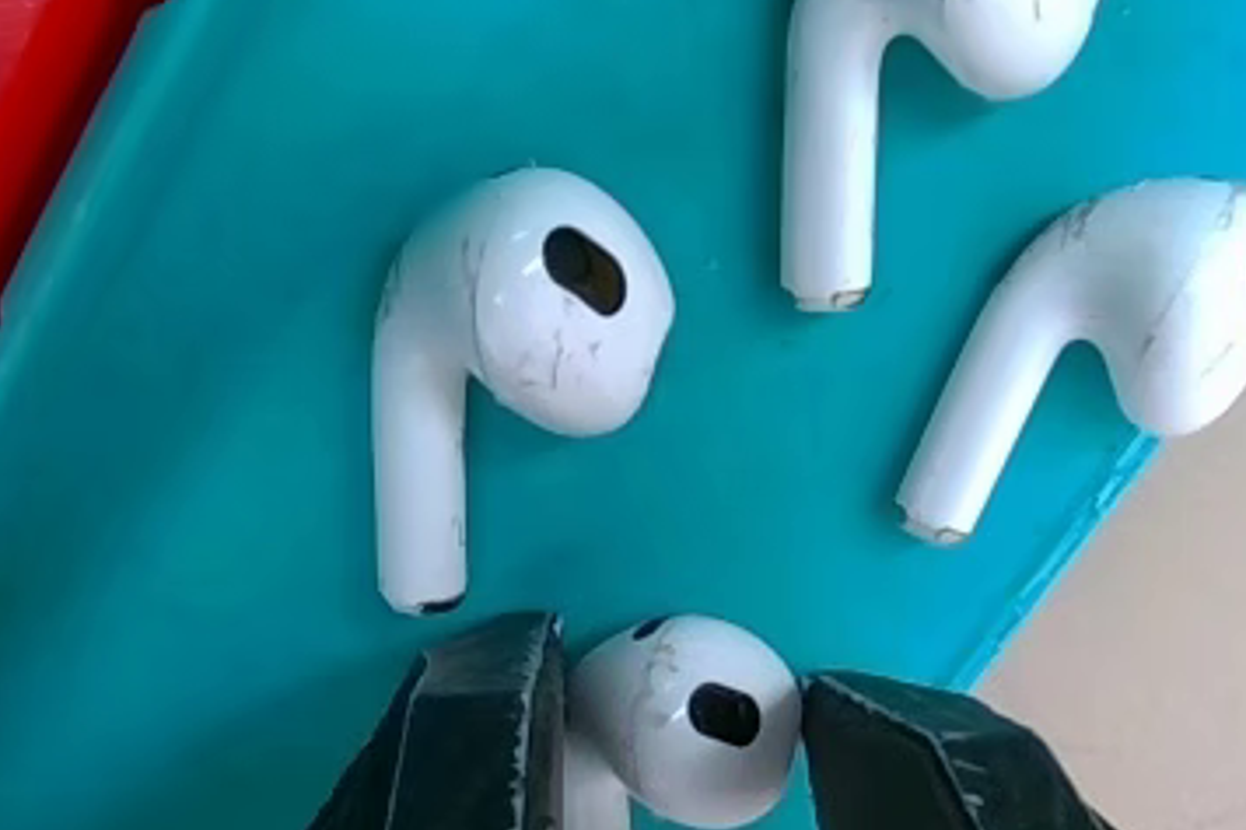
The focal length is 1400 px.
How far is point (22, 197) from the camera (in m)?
0.06
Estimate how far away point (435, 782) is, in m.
0.07
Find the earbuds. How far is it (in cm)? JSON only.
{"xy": [530, 362], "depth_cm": 8.3}
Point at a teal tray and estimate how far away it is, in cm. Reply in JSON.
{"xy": [194, 688], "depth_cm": 9.5}
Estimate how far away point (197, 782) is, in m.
0.10
